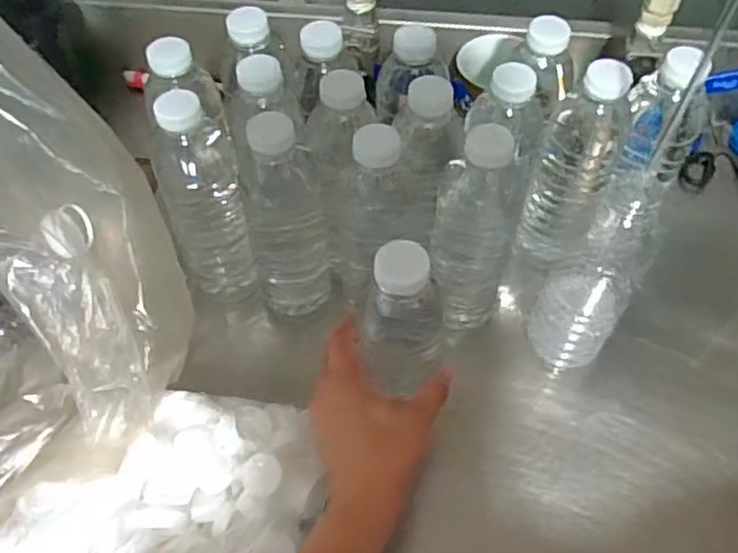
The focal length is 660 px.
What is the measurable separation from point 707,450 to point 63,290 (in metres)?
0.499

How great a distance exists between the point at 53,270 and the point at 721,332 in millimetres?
566

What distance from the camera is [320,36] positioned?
0.487 metres

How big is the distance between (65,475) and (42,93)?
0.800 feet

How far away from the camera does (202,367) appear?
1.867 feet

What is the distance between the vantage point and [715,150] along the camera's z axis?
695 millimetres

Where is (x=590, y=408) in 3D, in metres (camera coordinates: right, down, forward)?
(0.184, 0.110, 0.546)

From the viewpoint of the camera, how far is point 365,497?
403mm

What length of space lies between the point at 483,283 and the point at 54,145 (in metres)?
0.351

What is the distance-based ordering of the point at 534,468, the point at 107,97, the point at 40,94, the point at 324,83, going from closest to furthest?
1. the point at 40,94
2. the point at 324,83
3. the point at 534,468
4. the point at 107,97

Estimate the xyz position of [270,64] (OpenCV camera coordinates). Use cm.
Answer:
(-7.2, -15.4, 47.5)

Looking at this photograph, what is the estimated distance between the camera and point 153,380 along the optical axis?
436mm

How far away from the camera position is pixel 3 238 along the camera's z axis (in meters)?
0.410

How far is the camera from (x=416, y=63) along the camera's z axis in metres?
0.490

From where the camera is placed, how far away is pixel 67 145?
0.414 meters

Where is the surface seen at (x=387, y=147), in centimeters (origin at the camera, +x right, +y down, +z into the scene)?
(1.2, -8.5, 43.0)

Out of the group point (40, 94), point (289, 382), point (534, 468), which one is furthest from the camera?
point (289, 382)

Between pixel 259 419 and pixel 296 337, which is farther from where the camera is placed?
pixel 296 337

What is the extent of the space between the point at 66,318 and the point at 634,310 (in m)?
0.491

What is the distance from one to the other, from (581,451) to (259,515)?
25.9cm

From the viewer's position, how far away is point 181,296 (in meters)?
0.493

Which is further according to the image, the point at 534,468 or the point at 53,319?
the point at 534,468
